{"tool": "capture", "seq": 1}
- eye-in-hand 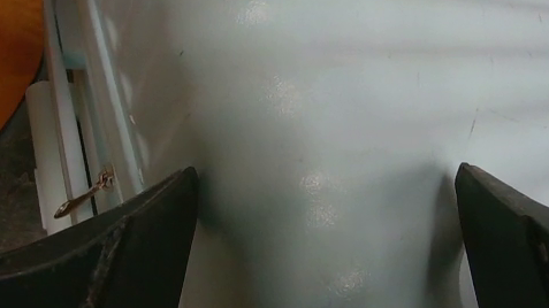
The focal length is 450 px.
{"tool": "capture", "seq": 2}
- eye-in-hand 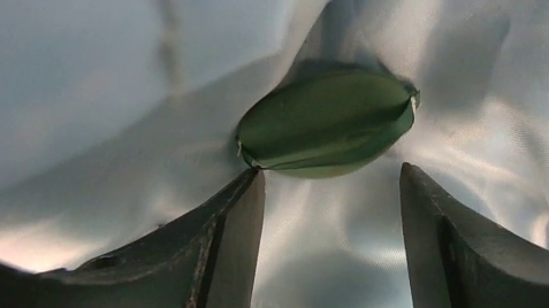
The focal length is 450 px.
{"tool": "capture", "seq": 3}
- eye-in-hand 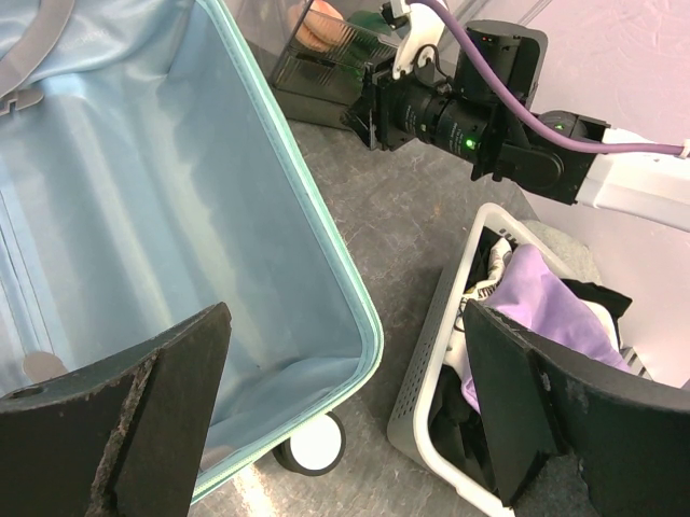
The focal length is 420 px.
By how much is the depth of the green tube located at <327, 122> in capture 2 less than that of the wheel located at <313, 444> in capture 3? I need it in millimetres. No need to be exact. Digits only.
223

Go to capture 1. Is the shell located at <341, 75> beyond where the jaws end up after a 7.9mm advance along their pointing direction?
yes

